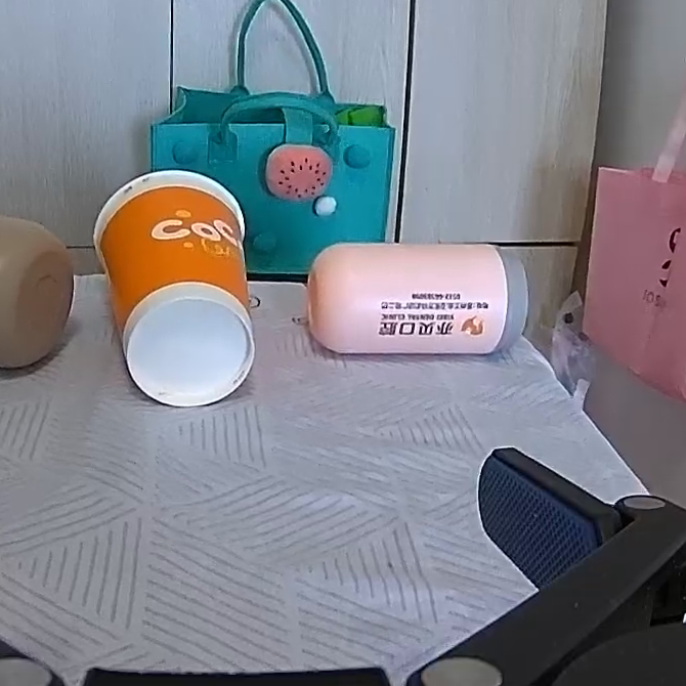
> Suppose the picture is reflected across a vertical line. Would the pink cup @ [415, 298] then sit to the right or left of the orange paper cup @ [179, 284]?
Left.
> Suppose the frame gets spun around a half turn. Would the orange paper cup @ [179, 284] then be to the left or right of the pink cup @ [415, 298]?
Right.
